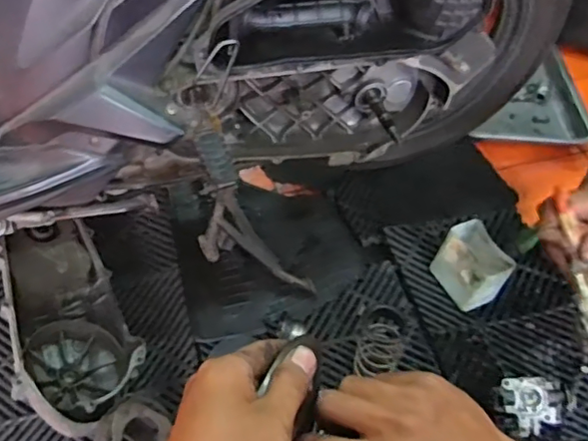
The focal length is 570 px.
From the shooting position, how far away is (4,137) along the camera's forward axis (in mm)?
667

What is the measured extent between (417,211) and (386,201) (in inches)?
2.28

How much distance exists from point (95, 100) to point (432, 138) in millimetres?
681

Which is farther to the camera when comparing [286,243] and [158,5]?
[286,243]

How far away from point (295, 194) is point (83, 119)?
56.8cm

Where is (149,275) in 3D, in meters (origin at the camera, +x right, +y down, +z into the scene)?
(-0.258, 0.098, 0.987)

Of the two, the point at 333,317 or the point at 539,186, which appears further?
the point at 539,186

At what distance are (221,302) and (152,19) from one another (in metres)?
0.48

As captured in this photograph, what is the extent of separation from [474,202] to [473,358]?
1.010 feet

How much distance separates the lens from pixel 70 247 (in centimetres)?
93.6

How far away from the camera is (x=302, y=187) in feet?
3.64

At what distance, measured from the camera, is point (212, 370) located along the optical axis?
30.7 cm

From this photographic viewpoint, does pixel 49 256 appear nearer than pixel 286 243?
Yes

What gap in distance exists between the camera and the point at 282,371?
328 millimetres

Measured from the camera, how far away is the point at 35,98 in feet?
2.01

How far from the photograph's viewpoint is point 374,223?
107.3 centimetres

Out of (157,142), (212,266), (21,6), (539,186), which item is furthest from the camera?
(539,186)

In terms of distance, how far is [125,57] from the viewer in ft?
1.92

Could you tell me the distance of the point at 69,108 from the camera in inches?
24.06

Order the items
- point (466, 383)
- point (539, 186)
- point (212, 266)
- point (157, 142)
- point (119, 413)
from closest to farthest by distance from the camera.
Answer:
1. point (157, 142)
2. point (119, 413)
3. point (466, 383)
4. point (212, 266)
5. point (539, 186)

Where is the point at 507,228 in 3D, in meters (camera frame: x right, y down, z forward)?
(0.367, 0.014, 1.055)

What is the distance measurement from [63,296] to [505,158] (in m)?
0.87

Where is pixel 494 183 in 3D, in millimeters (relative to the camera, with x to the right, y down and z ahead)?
(370, -71, 1130)
